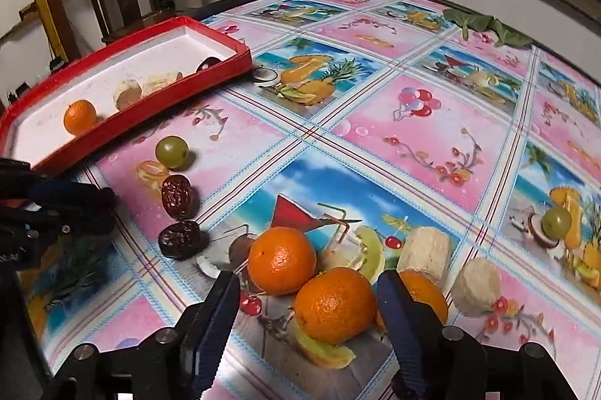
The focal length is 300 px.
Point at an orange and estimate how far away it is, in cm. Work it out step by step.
Location: (281, 259)
Opposite edges: (247, 261), (316, 261)
Size in the image = 316 - 247 = 69 px
True size ≈ 3.3 cm
Depth = focal length × true size / size in the image = 300 × 3.3 / 69 = 14.3 cm
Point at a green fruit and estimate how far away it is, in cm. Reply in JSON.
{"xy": [171, 152], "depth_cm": 19.4}
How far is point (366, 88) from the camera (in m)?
0.265
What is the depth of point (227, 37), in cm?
28.1
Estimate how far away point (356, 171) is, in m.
0.203
